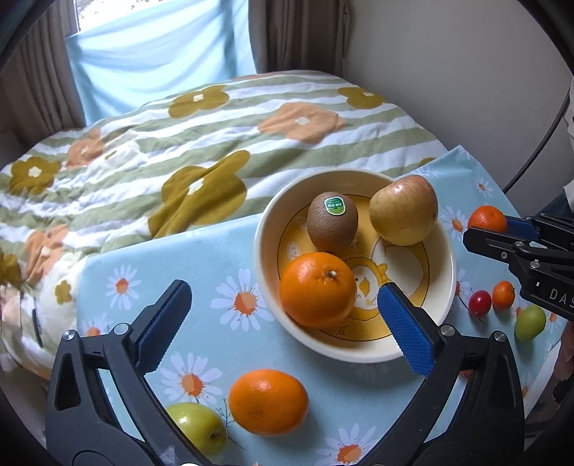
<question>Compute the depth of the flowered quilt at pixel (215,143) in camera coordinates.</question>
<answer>Seen from the camera, the flowered quilt at pixel (215,143) lies at a depth of 24.1 inches.</answer>
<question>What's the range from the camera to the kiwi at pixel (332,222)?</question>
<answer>The z-distance from the camera to the kiwi at pixel (332,222) is 7.5 inches.</answer>
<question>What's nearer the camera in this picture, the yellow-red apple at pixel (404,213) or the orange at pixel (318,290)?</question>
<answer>Measured from the camera, the closer of the yellow-red apple at pixel (404,213) and the orange at pixel (318,290) is the orange.</answer>
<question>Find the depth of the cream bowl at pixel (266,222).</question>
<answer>The cream bowl at pixel (266,222) has a depth from the camera of 7.7 inches.</answer>
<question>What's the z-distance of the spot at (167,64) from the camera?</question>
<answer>Measured from the camera, the spot at (167,64) is 35.4 inches away.</answer>
